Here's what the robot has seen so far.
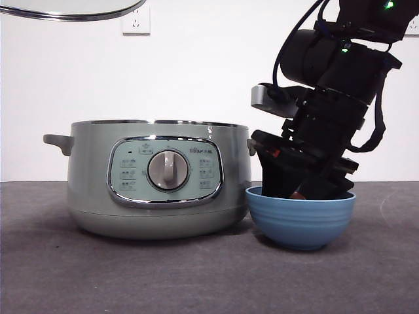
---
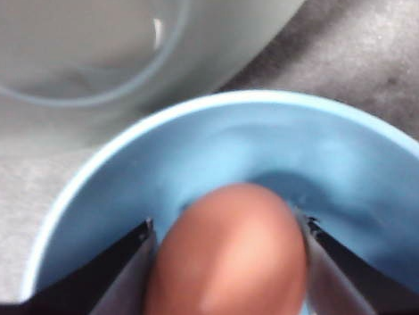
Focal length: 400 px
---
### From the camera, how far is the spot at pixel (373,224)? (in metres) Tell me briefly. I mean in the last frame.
Maybe 0.125 metres.

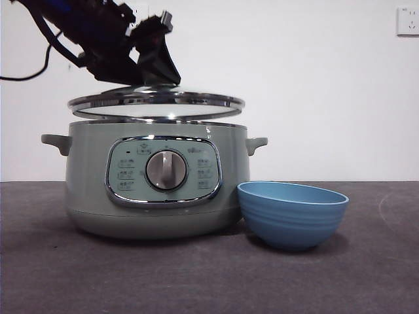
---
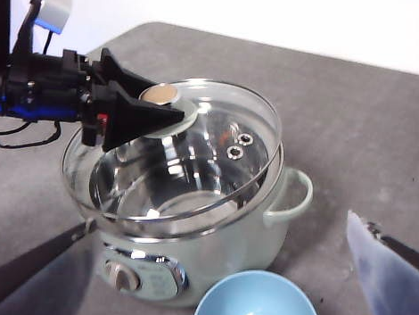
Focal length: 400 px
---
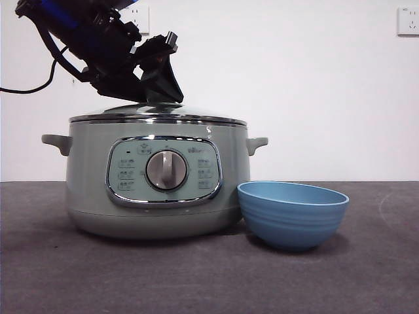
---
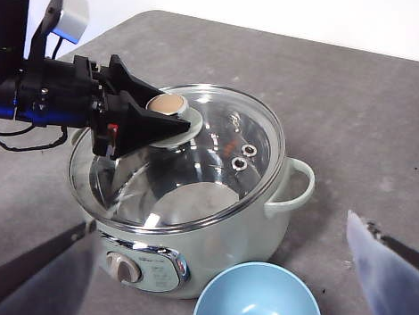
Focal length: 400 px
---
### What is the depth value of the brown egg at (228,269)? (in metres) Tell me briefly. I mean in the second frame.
Close to 0.098 metres.

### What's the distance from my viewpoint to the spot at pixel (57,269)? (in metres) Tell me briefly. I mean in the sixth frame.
About 0.103 metres from the camera.

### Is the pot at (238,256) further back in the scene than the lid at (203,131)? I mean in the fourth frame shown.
Nope

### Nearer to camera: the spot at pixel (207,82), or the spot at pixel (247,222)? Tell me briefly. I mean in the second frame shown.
The spot at pixel (247,222), I think.

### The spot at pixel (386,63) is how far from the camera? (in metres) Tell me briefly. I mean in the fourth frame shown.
The camera is 0.791 metres from the spot at pixel (386,63).

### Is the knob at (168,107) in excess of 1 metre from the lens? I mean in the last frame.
Nope

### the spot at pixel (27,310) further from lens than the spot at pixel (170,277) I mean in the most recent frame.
Nope

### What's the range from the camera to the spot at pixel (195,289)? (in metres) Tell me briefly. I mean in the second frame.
It's about 0.098 metres away.

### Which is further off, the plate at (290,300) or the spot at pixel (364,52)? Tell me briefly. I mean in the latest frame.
I'd go with the spot at pixel (364,52).

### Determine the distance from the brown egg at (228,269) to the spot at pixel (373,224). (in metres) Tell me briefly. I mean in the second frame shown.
About 0.054 metres.

